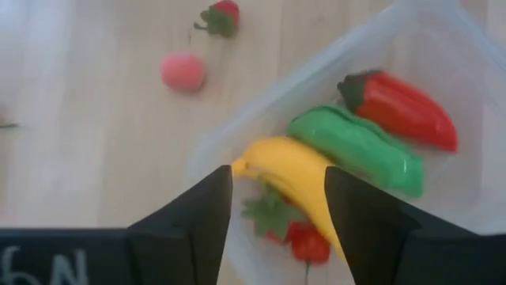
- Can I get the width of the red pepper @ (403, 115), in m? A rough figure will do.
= 0.03
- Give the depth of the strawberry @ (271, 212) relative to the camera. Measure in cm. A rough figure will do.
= 16
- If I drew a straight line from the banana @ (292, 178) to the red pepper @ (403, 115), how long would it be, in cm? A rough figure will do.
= 8
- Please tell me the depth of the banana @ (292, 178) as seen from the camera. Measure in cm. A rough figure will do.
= 16
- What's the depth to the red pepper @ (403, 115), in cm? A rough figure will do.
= 15
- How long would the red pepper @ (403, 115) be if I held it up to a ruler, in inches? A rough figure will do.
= 3
